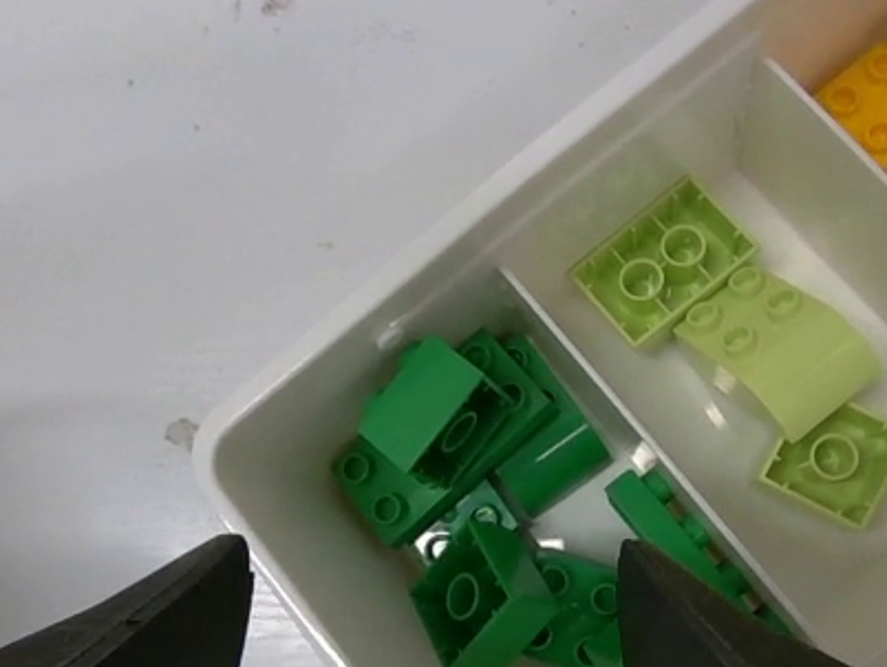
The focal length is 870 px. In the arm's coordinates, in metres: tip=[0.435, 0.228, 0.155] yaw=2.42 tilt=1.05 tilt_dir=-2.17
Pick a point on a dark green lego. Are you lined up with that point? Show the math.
Dark green lego: pixel (484, 604)
Going straight down, the gripper lands at: (509, 572)
Error right in the image ≈ -0.008 m
Error up in the image ≈ -0.008 m
Image right, in the arm's axes = (cos(yaw), sin(yaw)) = (cos(2.42), sin(2.42)) = (-0.751, 0.661)
Image up, in the arm's axes = (-sin(yaw), cos(yaw)) = (-0.661, -0.751)
Move = error right * image right + error up * image up = -0.008 * (-0.751, 0.661) + (-0.008) * (-0.661, -0.751) = (0.011, 0.001) m
Target = tip + move = (0.435, 0.228) + (0.011, 0.001) = (0.446, 0.229) m
Length of the move = sqrt(0.011^2 + 0.001^2) = 0.011 m
Lined up (within 0.02 m)? 0.011 < 0.02, so yes
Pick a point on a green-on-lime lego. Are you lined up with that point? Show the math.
Green-on-lime lego: pixel (680, 246)
Going straight down, the gripper lands at: (509, 572)
Error right in the image ≈ 0.050 m
Error up in the image ≈ 0.100 m
Image right, in the arm's axes = (cos(yaw), sin(yaw)) = (cos(2.42), sin(2.42)) = (-0.751, 0.661)
Image up, in the arm's axes = (-sin(yaw), cos(yaw)) = (-0.661, -0.751)
Move = error right * image right + error up * image up = 0.050 * (-0.751, 0.661) + 0.100 * (-0.661, -0.751) = (-0.104, -0.042) m
Target = tip + move = (0.435, 0.228) + (-0.104, -0.042) = (0.331, 0.186) m
Length of the move = sqrt((-0.104)^2 + (-0.042)^2) = 0.112 m
Lined up (within 0.02 m)? 0.112 >= 0.02, so no
